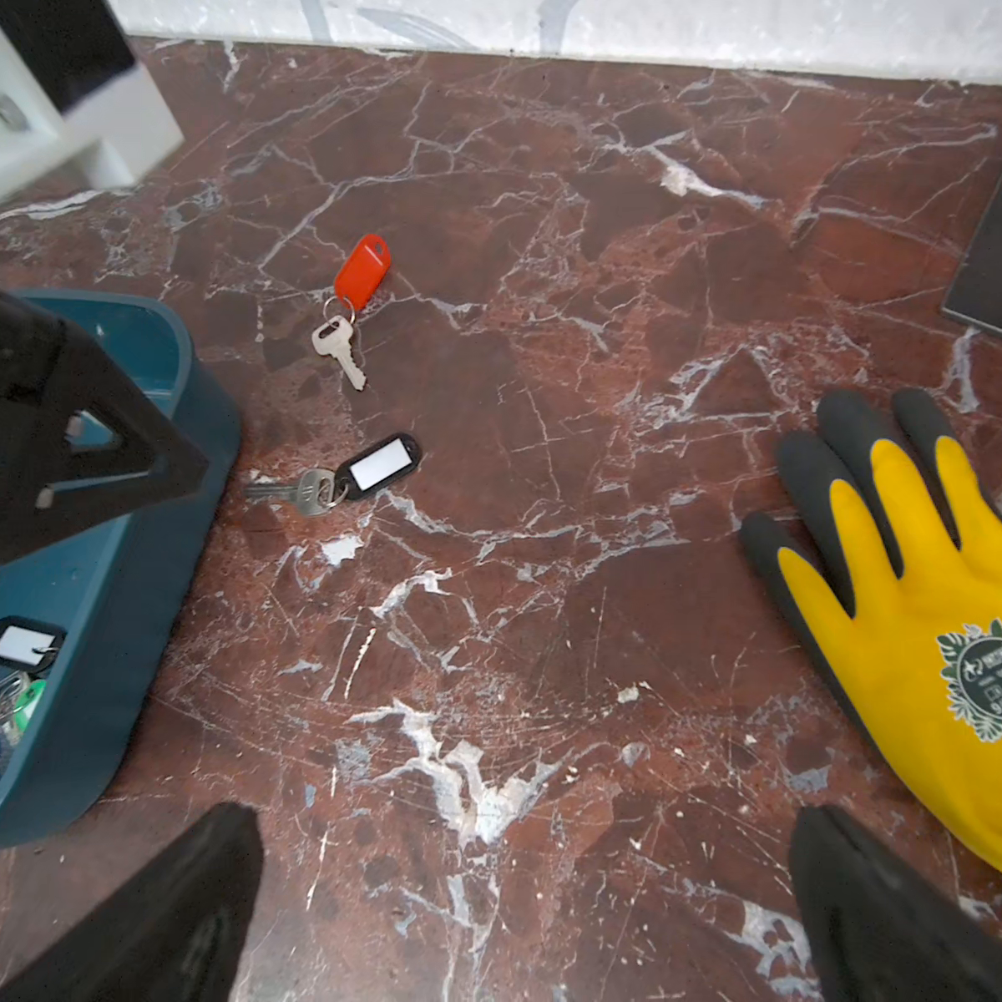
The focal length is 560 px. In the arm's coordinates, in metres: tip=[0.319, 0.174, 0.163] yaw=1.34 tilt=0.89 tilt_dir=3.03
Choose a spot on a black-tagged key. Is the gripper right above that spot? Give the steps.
Black-tagged key: at (388, 461)
Going straight down, the gripper lands at: (581, 797)
Gap right in the image ≈ -0.096 m
Gap up in the image ≈ 0.151 m
Image right, in the arm's axes = (cos(yaw), sin(yaw)) = (cos(1.34), sin(1.34)) = (0.229, 0.973)
Image up, in the arm's axes = (-sin(yaw), cos(yaw)) = (-0.973, 0.229)
Move = gap right × image right + gap up × image up = -0.096 × (0.229, 0.973) + 0.151 × (-0.973, 0.229) = (-0.169, -0.059) m
New position = tip + move = (0.319, 0.174) + (-0.169, -0.059) = (0.150, 0.115) m
Length of the move = √((-0.169)² + (-0.059)²) = 0.179 m
Lined up (within 0.02 m)? 0.179 ≥ 0.02, so no
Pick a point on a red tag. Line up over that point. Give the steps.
Red tag: at (366, 265)
Going straight down, the gripper lands at: (581, 797)
Gap right in the image ≈ -0.118 m
Gap up in the image ≈ 0.272 m
Image right, in the arm's axes = (cos(yaw), sin(yaw)) = (cos(1.34), sin(1.34)) = (0.229, 0.973)
Image up, in the arm's axes = (-sin(yaw), cos(yaw)) = (-0.973, 0.229)
Move = gap right × image right + gap up × image up = -0.118 × (0.229, 0.973) + 0.272 × (-0.973, 0.229) = (-0.292, -0.053) m
New position = tip + move = (0.319, 0.174) + (-0.292, -0.053) = (0.027, 0.121) m
Length of the move = √((-0.292)² + (-0.053)²) = 0.297 m
Lined up before moving (within 0.02 m)? 0.297 ≥ 0.02, so no
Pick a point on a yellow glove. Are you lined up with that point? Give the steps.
Yellow glove: at (995, 697)
Going straight down, the gripper lands at: (581, 797)
Gap right in the image ≈ 0.157 m
Gap up in the image ≈ 0.033 m
Image right, in the arm's axes = (cos(yaw), sin(yaw)) = (cos(1.34), sin(1.34)) = (0.229, 0.973)
Image up, in the arm's axes = (-sin(yaw), cos(yaw)) = (-0.973, 0.229)
Move = gap right × image right + gap up × image up = 0.157 × (0.229, 0.973) + 0.033 × (-0.973, 0.229) = (0.004, 0.160) m
New position = tip + move = (0.319, 0.174) + (0.004, 0.160) = (0.323, 0.334) m
Length of the move = √(0.004² + 0.160²) = 0.160 m
Lined up (within 0.02 m)? 0.160 ≥ 0.02, so no
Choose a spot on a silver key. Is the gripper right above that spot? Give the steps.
Silver key: at (333, 339)
Going straight down, the gripper lands at: (581, 797)
Gap right in the image ≈ -0.138 m
Gap up in the image ≈ 0.230 m
Image right, in the arm's axes = (cos(yaw), sin(yaw)) = (cos(1.34), sin(1.34)) = (0.229, 0.973)
Image up, in the arm's axes = (-sin(yaw), cos(yaw)) = (-0.973, 0.229)
Move = gap right × image right + gap up × image up = -0.138 × (0.229, 0.973) + 0.230 × (-0.973, 0.229) = (-0.255, -0.082) m
New position = tip + move = (0.319, 0.174) + (-0.255, -0.082) = (0.064, 0.092) m
Length of the move = √((-0.255)² + (-0.082)²) = 0.268 m
Lined up (within 0.02 m)? 0.268 ≥ 0.02, so no
